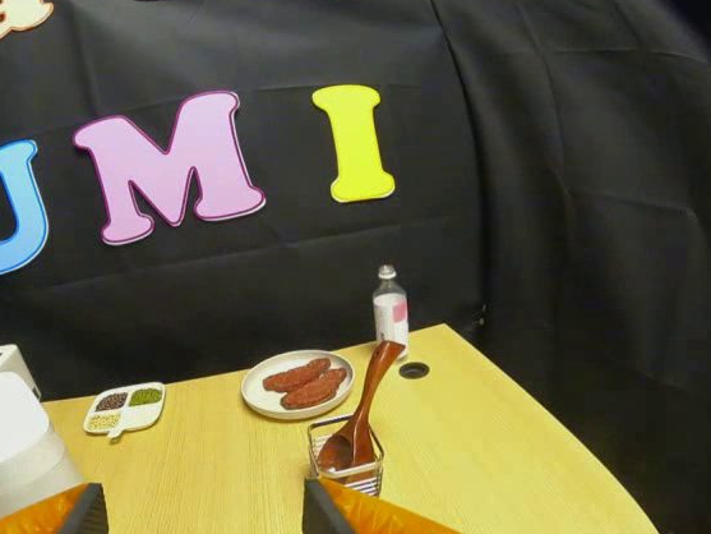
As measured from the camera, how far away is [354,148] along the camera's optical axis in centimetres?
93.5

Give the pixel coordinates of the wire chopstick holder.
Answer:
(346, 464)

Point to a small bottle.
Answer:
[389,308]

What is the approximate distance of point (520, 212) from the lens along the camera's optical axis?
1027mm

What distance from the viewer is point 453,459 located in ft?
1.633

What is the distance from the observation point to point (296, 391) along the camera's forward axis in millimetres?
677

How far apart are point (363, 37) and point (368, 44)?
23 mm

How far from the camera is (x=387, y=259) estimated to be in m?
1.024

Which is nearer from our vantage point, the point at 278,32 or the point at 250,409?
the point at 250,409

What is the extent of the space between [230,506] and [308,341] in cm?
57.4

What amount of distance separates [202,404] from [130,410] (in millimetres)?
138

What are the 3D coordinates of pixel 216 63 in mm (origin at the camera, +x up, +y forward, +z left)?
(516, 764, 253)

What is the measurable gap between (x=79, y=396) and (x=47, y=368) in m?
0.113

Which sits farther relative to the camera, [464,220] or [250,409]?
[464,220]

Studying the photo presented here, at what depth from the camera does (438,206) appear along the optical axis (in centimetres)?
106.4

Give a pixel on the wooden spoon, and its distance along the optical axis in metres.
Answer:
(363, 406), 0.448 metres

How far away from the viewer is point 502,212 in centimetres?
106.7

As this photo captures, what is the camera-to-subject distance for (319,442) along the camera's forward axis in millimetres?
446

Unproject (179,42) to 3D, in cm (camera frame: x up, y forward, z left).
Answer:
(57.4, 71.9, 32.0)

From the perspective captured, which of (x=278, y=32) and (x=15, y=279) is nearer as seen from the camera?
(x=15, y=279)
